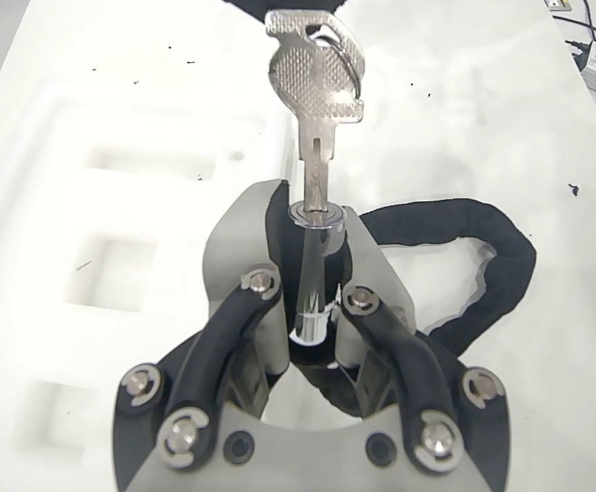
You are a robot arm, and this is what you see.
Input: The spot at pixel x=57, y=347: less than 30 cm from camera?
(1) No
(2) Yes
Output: (2)
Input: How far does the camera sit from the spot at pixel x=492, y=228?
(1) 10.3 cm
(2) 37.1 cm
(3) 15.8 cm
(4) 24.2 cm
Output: (4)
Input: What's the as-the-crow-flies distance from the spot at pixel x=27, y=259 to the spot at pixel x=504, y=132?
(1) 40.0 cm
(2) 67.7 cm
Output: (1)
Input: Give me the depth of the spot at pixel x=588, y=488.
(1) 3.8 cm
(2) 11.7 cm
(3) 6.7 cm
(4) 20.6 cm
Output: (4)
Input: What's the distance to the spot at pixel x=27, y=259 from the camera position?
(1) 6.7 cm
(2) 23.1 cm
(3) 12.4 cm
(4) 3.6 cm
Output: (2)
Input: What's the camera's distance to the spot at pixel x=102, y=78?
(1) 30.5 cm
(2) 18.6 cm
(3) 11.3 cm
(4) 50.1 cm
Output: (1)
